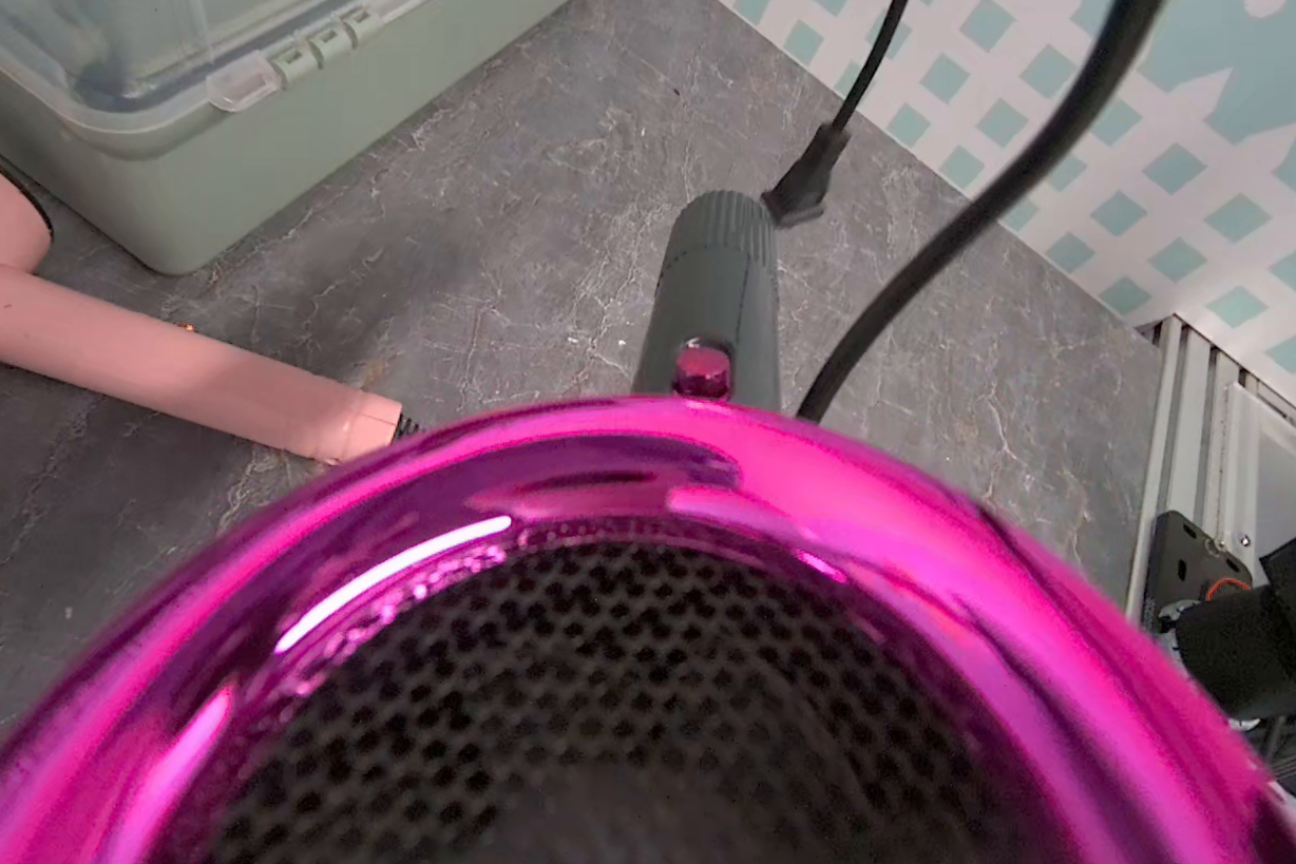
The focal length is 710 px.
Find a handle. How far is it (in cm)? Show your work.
Position in the image: (46, 329)
Edge pixels: (167, 413), (195, 334)
Apparent size = √((195 - 167)² + (413 - 334)²) = 84 px
Actual size ≈ 3.2 cm
Depth = focal length · actual size / apparent size = 710 · 3.2 / 84 = 27.0 cm
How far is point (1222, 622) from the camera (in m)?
0.399
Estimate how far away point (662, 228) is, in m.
0.467
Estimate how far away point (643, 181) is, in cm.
48.1
